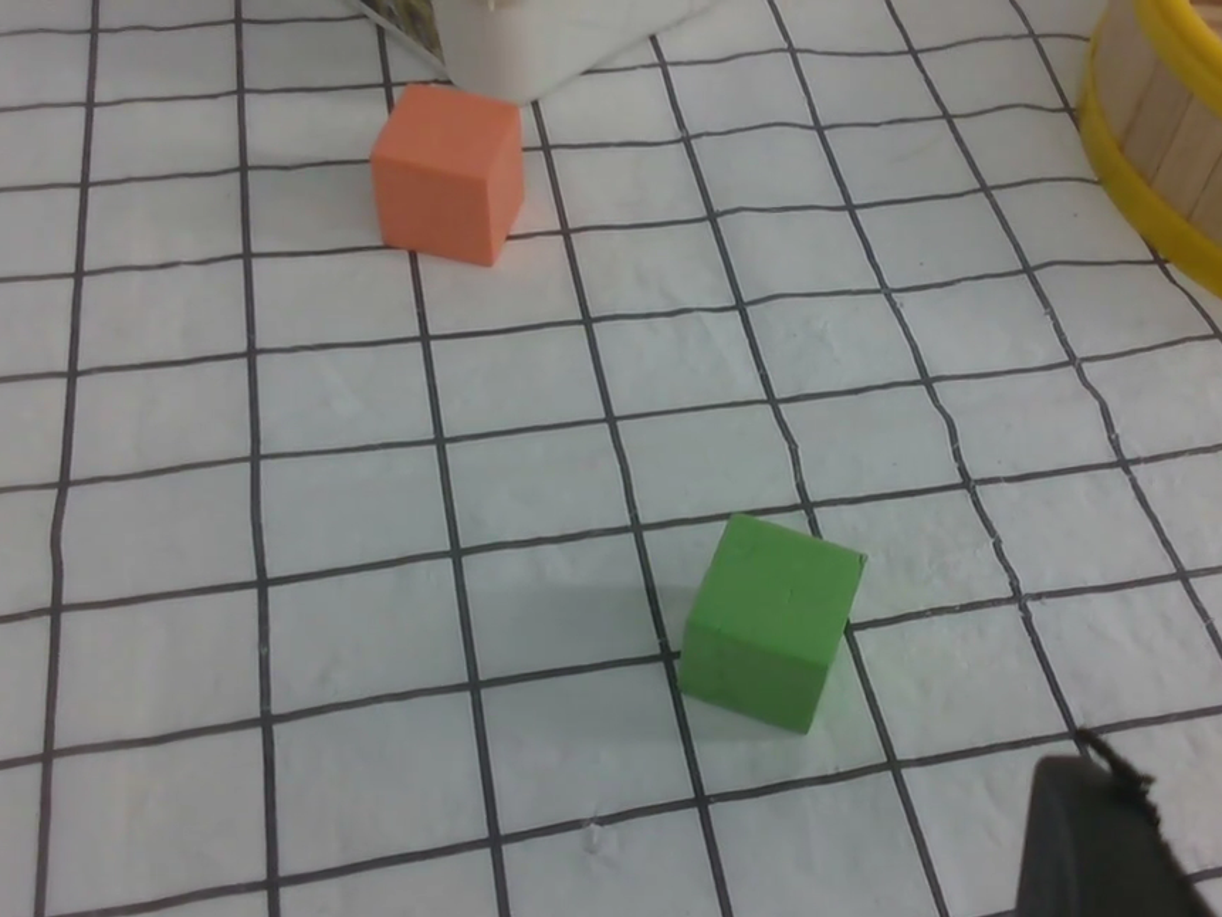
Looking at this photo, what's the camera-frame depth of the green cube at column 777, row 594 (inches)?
11.5in.
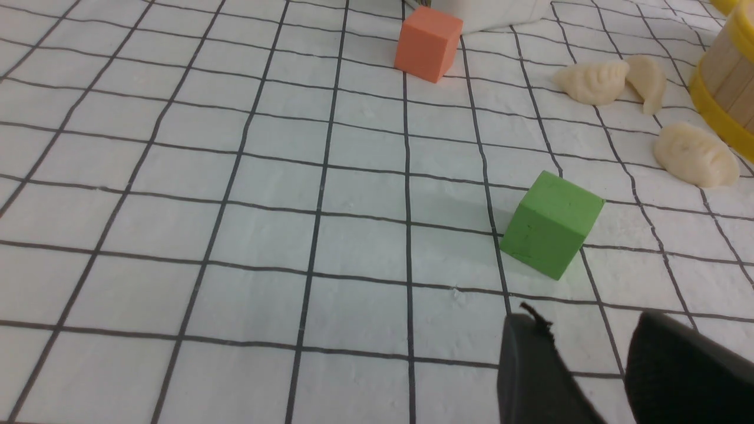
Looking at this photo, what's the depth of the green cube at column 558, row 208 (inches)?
10.1in.
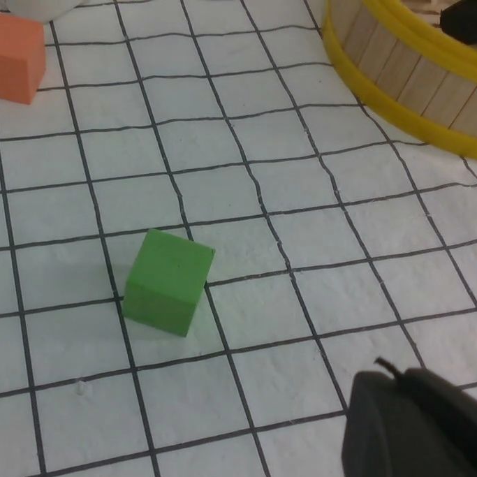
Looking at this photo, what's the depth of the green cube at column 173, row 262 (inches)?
11.6in.
